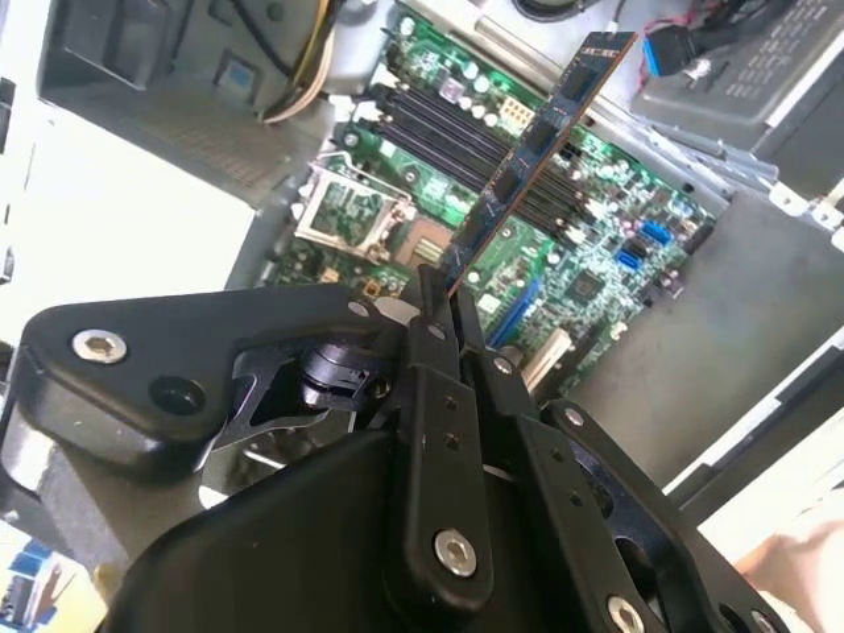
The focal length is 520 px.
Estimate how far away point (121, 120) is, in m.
0.204
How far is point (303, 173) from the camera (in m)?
0.303
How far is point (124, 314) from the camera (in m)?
0.077
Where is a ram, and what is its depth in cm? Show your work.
Pixel: (534, 158)
Endpoints: (443, 271), (615, 33)
Apparent size = √((615 - 443)² + (271 - 33)²) = 294 px
Physical size ≈ 8.1 cm
Distance = focal length × physical size / apparent size = 520 × 8.1 / 294 = 14.3 cm
